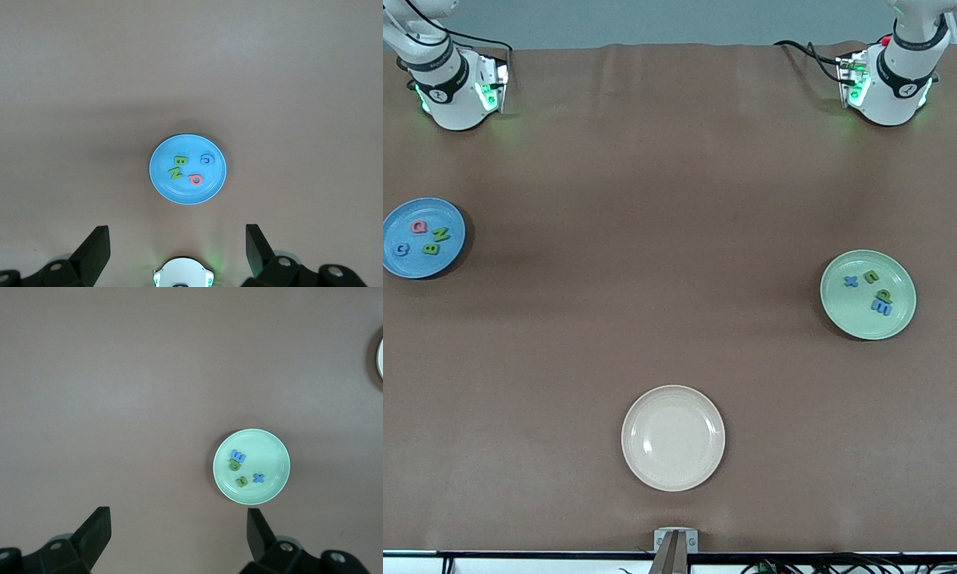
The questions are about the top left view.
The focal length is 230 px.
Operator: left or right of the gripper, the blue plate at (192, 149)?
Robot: right
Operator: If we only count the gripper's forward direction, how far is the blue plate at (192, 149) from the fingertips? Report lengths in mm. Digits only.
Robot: 435
